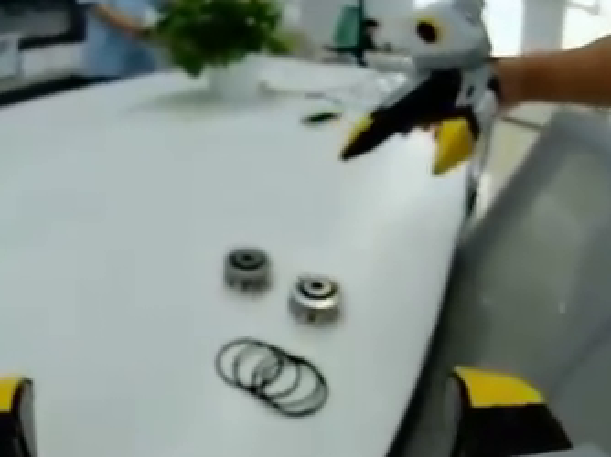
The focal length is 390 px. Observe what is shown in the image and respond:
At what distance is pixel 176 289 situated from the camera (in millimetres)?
300

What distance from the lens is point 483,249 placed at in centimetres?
37.9

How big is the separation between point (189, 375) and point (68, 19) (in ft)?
10.019

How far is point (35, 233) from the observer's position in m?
0.337

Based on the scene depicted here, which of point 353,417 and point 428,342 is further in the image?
point 428,342

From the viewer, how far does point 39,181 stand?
44.2 cm

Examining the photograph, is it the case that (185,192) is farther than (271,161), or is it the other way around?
(271,161)

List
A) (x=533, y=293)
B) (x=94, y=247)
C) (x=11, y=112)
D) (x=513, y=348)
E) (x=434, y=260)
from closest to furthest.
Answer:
(x=513, y=348) < (x=533, y=293) < (x=94, y=247) < (x=434, y=260) < (x=11, y=112)

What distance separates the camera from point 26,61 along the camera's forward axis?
1801 millimetres

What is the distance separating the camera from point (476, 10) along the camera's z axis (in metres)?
0.282

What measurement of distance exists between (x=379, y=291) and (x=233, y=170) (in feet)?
0.947

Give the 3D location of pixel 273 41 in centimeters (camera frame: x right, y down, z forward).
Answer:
(-6.5, -45.0, 85.8)

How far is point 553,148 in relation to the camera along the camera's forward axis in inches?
12.57

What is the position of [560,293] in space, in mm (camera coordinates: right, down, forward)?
(177, 47, 222)

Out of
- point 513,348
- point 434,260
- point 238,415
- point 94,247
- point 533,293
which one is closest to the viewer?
point 238,415

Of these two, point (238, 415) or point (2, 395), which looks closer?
point (2, 395)

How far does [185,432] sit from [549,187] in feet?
1.148

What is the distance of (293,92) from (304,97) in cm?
7.1

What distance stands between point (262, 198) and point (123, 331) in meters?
0.252

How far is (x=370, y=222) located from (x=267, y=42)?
62.8 centimetres

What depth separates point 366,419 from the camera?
21.7 cm

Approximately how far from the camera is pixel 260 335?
27.0 cm

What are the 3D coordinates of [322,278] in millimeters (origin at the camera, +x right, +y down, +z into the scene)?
(14, 39, 304)
